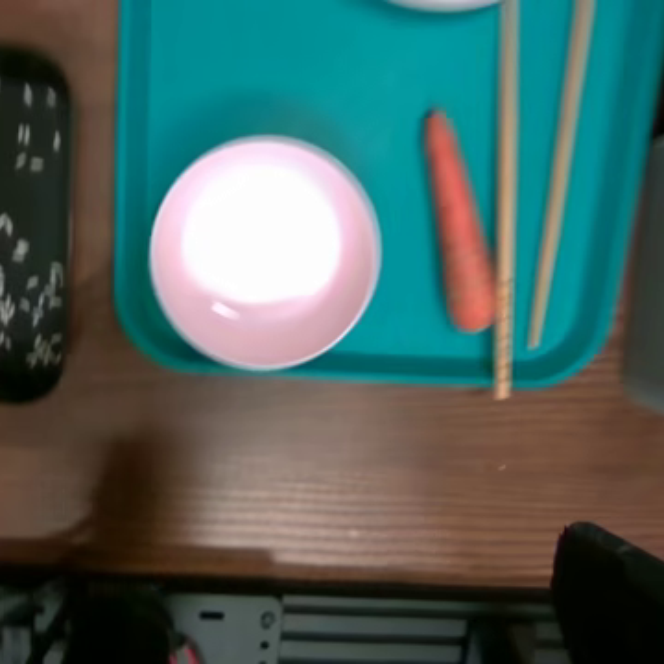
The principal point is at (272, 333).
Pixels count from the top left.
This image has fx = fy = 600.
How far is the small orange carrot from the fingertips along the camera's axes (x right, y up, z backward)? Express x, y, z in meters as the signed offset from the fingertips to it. (0.113, 0.067, -0.248)
